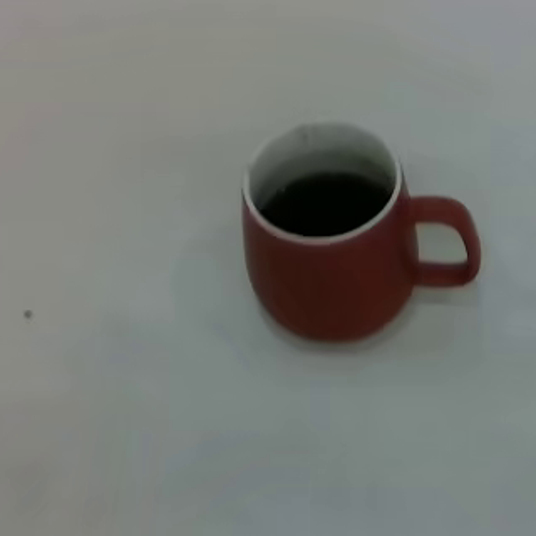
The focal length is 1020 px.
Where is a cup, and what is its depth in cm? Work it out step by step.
Position in the image: (329, 263)
Endpoints: (296, 129), (395, 315)
Size in the image = sqrt((395 - 296)^2 + (315 - 129)^2) = 211 px
Actual size: about 11.2 cm
Depth = focal length * actual size / size in the image = 1020 * 11.2 / 211 = 54.1 cm
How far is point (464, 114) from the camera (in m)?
0.646
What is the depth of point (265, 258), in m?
0.518
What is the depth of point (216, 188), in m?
0.618
